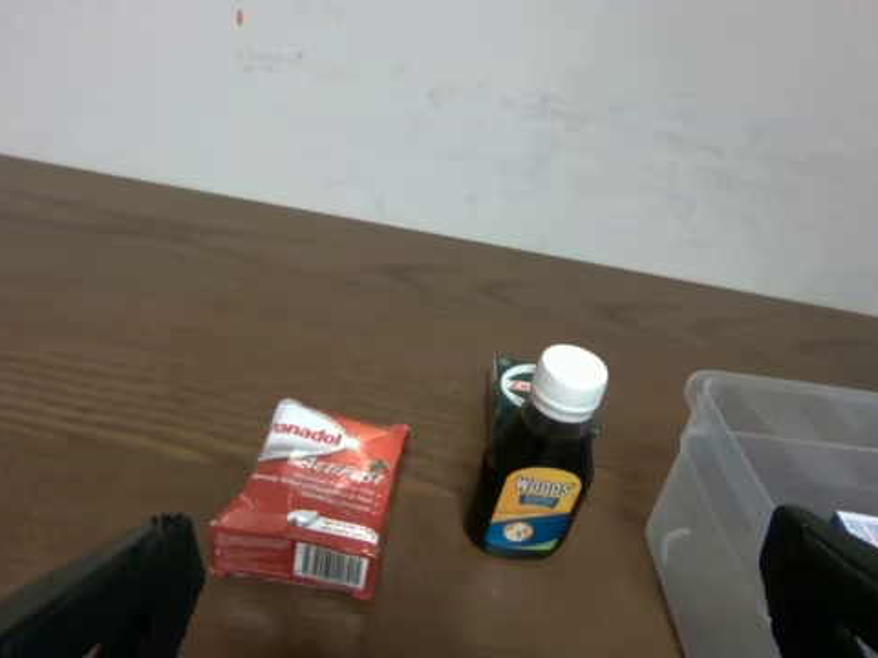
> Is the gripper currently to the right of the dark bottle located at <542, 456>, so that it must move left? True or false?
False
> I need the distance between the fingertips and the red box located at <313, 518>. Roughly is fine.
7 in
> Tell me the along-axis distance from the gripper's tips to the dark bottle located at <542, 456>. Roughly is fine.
5 in
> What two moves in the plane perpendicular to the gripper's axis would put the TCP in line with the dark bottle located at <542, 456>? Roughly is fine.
1 in right; 4 in down
